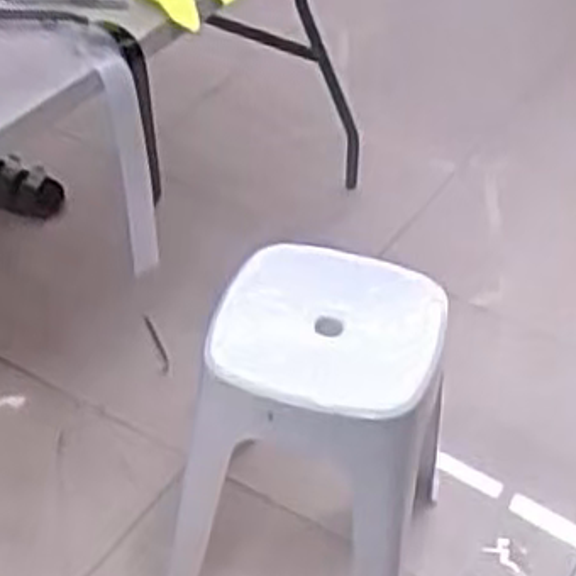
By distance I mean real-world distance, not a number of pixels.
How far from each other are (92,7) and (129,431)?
29.59 inches

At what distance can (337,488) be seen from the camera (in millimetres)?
1728

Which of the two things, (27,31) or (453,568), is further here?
(453,568)

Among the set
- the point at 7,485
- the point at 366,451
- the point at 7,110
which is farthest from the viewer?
the point at 7,485

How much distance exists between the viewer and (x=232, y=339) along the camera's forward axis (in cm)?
148.8

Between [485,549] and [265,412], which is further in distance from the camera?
[485,549]

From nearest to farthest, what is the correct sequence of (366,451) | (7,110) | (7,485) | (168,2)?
1. (7,110)
2. (168,2)
3. (366,451)
4. (7,485)

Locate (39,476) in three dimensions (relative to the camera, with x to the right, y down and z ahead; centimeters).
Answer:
(-41.8, 31.8, 193.0)

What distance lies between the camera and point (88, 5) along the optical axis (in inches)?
57.12

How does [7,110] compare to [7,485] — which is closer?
[7,110]

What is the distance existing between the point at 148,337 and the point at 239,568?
0.494m

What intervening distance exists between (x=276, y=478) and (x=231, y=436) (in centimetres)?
34.0

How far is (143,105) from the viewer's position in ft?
4.758

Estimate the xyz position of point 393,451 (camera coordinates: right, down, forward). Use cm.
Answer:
(15.0, 23.1, 163.5)

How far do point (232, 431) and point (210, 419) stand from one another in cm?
3.1

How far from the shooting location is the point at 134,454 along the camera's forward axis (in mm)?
1874

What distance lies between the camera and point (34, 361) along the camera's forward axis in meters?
2.005

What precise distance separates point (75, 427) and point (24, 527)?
0.190 m

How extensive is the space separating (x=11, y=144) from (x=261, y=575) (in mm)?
1012

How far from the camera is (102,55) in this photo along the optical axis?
4.508ft

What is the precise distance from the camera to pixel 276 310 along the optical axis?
4.915 ft

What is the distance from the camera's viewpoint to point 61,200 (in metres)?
2.396

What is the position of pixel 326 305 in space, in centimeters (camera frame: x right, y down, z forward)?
(4.8, 2.3, 147.2)
